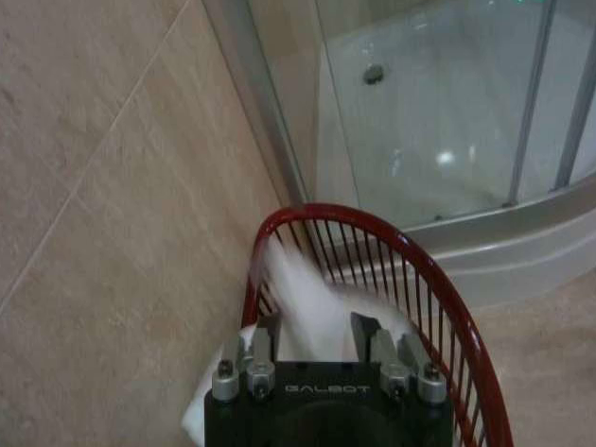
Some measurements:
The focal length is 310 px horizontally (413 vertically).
> From where this photo was taken, how far away is the surface at (22, 184) in millimetres?
153 mm
> In three-dimensional space, how far apart are the surface at (222, 33) and the surface at (22, 184) in millimetres?
262 mm
> is the camera less than 1000 mm away from the surface at (541, 196)
True or false?
true
> Judging from the image, how far is the surface at (541, 196) from the surface at (501, 412) in millimetres?
422 mm
> how far is it the surface at (201, 300) to the surface at (92, 429)
I need it in millimetres.
116 mm
> Give the depth of the surface at (501, 412) relative to the camera. I need it in millimetres.
233 mm
